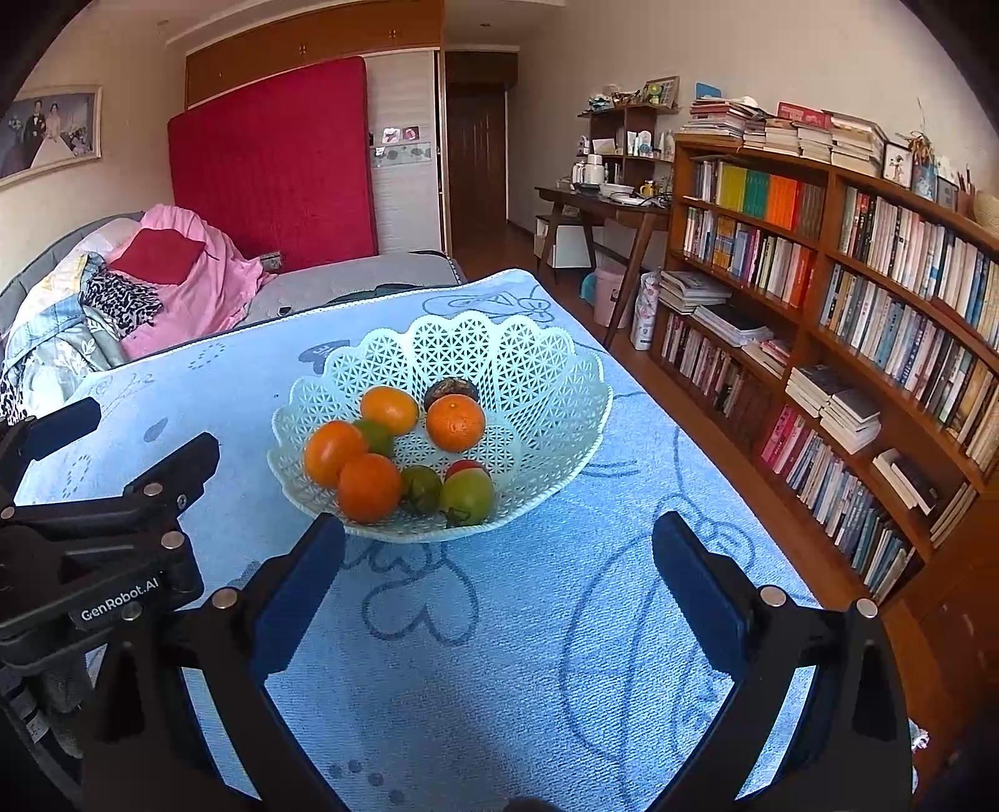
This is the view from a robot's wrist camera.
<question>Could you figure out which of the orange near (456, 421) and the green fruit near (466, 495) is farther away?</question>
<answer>The orange</answer>
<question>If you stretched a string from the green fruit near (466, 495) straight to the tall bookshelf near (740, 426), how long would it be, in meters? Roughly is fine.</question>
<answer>1.50 meters</answer>
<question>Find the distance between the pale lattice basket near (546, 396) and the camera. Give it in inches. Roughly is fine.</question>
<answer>11 inches</answer>
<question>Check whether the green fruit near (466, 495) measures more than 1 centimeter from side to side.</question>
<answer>Yes</answer>
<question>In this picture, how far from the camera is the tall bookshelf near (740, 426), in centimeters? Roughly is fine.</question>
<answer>131 centimeters</answer>
